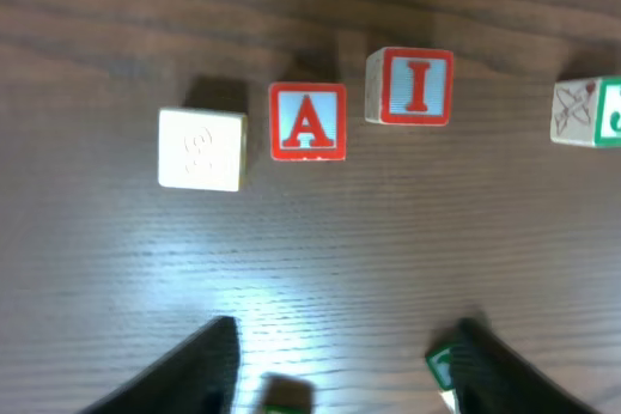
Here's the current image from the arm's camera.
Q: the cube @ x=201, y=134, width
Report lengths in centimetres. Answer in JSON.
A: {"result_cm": 3.1}
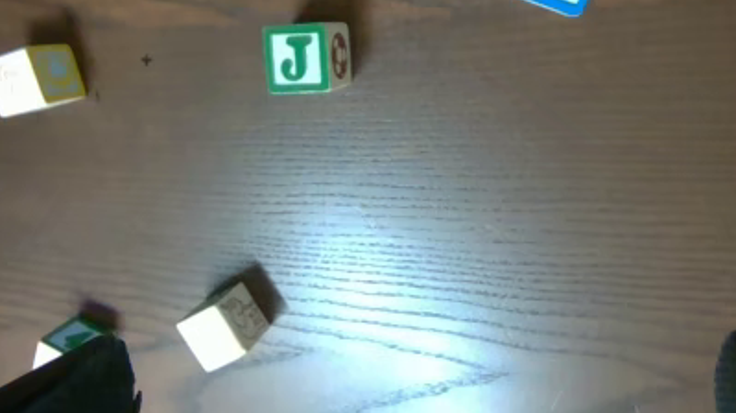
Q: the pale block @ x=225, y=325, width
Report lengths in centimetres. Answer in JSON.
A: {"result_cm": 3.8}
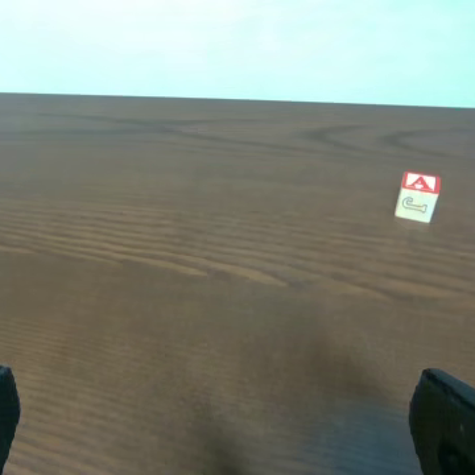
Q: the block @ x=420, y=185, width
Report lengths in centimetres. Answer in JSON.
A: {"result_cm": 2.9}
